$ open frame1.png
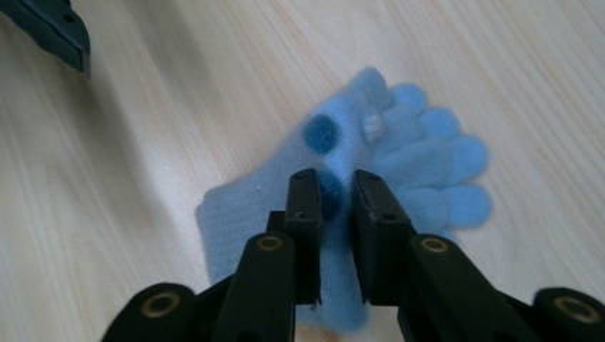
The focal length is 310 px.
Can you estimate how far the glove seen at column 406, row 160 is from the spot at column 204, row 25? 13.0 centimetres.
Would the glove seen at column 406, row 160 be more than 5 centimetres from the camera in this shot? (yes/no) Yes.
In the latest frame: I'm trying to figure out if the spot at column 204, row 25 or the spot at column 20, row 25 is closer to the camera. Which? The spot at column 20, row 25.
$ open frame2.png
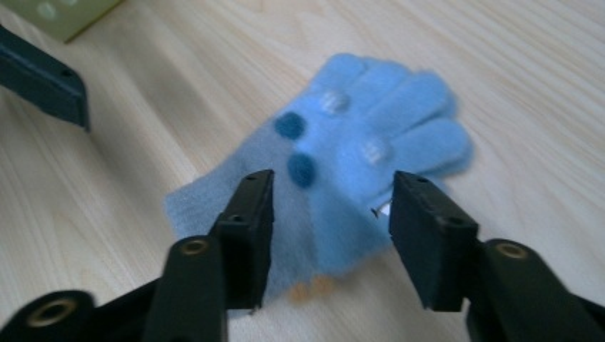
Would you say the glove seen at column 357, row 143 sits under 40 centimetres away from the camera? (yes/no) Yes.
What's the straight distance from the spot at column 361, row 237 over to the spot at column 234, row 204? 6.9 centimetres.
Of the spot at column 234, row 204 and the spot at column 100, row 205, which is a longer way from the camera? The spot at column 100, row 205.
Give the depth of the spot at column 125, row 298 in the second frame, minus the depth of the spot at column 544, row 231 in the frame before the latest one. -8.0 centimetres.
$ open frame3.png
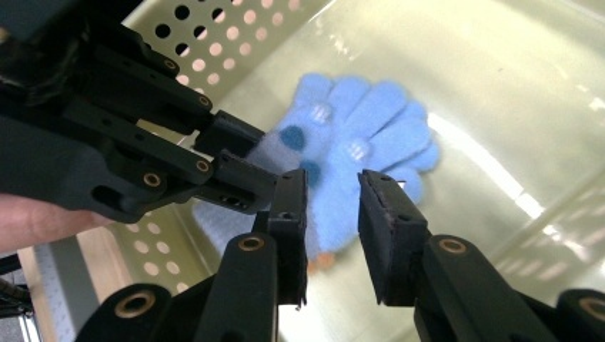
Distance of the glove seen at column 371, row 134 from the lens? 17.0 centimetres.
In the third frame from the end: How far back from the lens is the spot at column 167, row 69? 16.7 centimetres.
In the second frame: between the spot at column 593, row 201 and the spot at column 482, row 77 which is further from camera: The spot at column 482, row 77.
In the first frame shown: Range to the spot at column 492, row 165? 15.0 centimetres.
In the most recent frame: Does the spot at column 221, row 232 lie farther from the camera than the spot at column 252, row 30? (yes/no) No.
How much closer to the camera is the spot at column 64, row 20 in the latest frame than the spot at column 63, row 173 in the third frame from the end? 5.1 centimetres.
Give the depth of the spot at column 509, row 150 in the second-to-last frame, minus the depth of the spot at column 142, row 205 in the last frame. 3.7 centimetres.
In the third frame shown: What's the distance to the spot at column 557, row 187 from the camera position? 14.8 centimetres.
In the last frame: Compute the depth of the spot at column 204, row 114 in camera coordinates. 14.9 centimetres.
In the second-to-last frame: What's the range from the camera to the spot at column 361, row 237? 13.0 centimetres.
